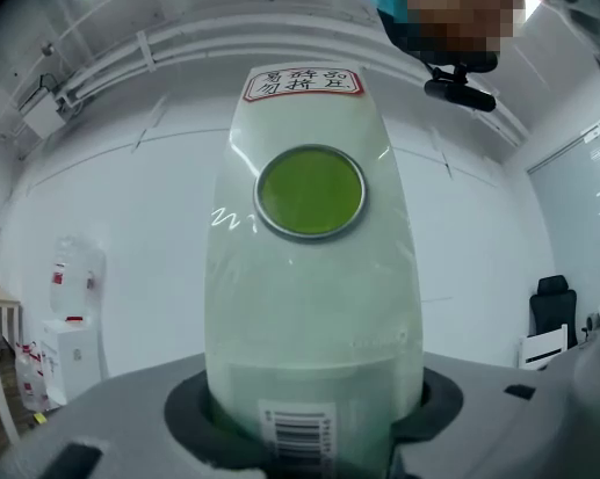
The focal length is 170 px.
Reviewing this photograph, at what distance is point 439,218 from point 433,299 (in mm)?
542

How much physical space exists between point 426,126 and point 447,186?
70.6 cm

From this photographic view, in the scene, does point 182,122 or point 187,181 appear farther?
point 182,122

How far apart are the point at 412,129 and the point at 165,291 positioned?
209.1 cm

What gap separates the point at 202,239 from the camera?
0.821 meters

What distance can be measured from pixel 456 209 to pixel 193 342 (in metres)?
1.821

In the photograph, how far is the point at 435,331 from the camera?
2.409ft

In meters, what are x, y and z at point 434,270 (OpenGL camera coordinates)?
(0.784, -0.170, -0.844)

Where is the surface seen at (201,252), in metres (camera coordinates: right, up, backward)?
(-0.480, -0.055, -0.801)

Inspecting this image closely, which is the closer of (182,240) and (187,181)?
(182,240)

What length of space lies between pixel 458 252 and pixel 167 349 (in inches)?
69.86

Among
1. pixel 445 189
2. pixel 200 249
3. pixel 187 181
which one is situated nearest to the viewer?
pixel 200 249

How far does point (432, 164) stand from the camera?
43.99 inches

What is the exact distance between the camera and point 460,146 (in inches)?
50.38

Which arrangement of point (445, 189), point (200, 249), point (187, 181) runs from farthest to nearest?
point (445, 189) > point (187, 181) > point (200, 249)

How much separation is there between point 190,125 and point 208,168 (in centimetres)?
49.5

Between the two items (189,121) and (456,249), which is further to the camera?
(189,121)

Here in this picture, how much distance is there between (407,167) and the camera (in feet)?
3.503

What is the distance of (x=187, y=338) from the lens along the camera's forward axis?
2.205ft

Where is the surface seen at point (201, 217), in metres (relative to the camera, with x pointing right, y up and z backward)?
(-0.509, 0.120, -0.856)

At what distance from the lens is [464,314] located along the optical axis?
2.518 ft

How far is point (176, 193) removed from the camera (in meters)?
0.893

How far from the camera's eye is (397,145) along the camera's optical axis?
1131 millimetres
